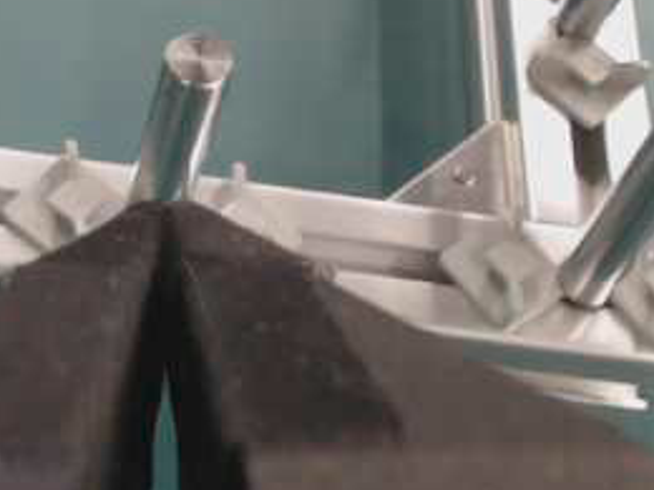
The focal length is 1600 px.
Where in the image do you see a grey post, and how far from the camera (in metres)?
(184, 109), 0.275 metres

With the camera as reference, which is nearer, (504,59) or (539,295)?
(539,295)

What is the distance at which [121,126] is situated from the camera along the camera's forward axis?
1.168 ft

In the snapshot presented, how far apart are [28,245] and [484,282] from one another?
0.088 meters

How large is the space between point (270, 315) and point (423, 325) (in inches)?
8.15

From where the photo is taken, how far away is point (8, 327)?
0.339 feet

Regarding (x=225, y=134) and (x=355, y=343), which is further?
(x=225, y=134)

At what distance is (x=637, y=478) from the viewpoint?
0.081 m

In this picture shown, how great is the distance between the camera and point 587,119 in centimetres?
35.2

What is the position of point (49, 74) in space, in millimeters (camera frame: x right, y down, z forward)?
(-63, -39, 358)

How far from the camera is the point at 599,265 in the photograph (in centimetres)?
31.1

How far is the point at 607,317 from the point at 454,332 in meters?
0.033

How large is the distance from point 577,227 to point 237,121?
3.14 inches

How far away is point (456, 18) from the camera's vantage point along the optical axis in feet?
1.312

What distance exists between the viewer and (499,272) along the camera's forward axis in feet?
1.034

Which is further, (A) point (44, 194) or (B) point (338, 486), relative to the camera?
(A) point (44, 194)

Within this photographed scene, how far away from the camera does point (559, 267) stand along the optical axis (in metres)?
0.323

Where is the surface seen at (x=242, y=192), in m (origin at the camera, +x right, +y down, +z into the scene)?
(-0.017, -0.010, 0.318)
